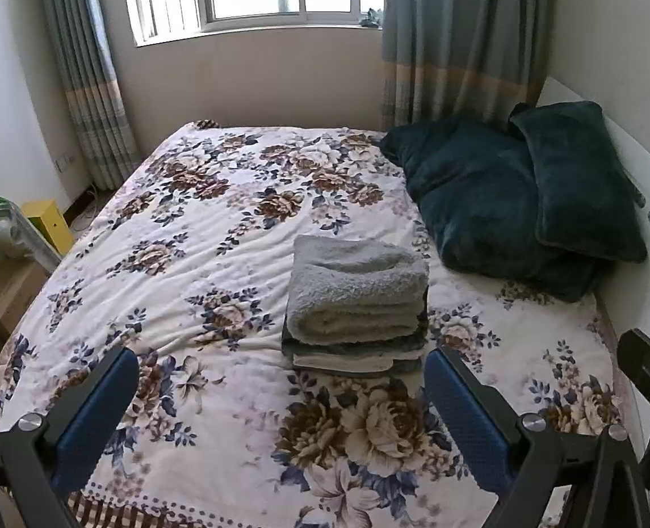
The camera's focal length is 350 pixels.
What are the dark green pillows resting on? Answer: The bed
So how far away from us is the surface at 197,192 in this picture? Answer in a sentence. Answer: Measured from the camera, the surface at 197,192 is 3.9 ft away.
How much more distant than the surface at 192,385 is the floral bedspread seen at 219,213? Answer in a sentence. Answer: The depth of the floral bedspread seen at 219,213 exceeds that of the surface at 192,385 by 1.4 ft.
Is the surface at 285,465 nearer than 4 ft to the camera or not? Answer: Yes
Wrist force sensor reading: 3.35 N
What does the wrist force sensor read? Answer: 3.35 N
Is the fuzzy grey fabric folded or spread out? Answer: Folded
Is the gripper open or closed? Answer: It is open
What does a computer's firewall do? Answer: It filters network traffic to block unwanted connections.
